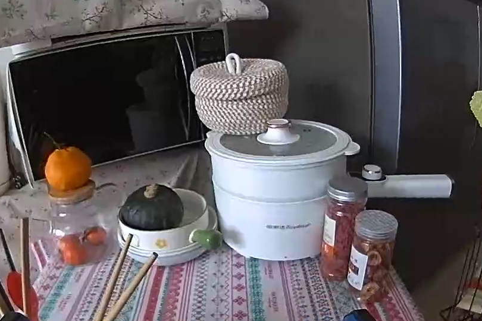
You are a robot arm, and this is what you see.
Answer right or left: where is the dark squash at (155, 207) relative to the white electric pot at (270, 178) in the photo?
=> Left
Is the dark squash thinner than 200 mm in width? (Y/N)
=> Y
